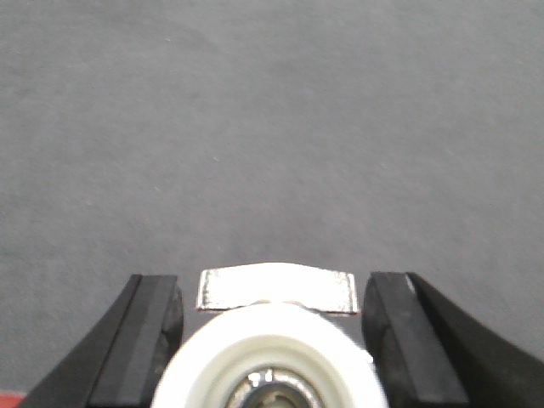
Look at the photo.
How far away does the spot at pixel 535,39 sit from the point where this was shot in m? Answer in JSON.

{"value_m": 0.613}

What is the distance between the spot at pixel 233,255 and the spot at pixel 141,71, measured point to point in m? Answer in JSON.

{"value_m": 0.309}

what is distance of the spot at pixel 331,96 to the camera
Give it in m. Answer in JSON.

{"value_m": 0.529}

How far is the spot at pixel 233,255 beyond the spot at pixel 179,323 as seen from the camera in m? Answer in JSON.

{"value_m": 0.278}

